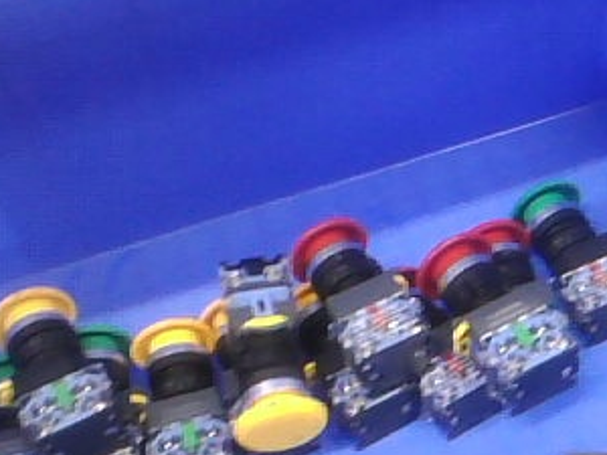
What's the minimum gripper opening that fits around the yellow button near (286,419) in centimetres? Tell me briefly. I'd put it at 3.6 cm.
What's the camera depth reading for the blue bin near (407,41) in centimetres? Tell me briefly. 49.4 cm.
